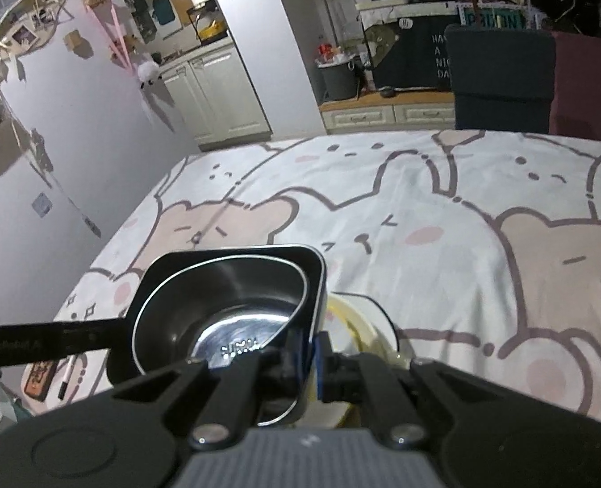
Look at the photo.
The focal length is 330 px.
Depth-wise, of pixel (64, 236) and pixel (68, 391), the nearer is pixel (68, 391).
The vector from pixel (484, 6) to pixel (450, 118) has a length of 80.0cm.
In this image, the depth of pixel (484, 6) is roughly 126.9cm.
